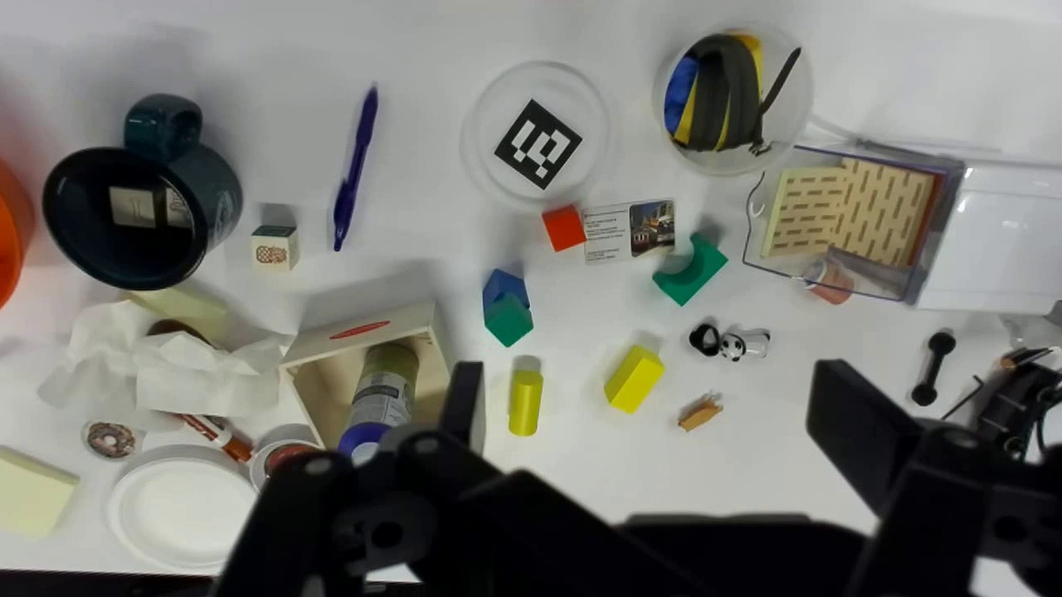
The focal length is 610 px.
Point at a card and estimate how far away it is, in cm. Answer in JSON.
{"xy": [632, 226], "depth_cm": 55.5}
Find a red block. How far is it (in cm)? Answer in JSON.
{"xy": [562, 220], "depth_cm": 51.7}
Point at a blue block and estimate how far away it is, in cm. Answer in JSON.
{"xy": [503, 283], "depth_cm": 53.2}
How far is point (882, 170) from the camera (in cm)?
50.9
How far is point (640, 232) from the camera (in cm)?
55.8
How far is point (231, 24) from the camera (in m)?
0.46
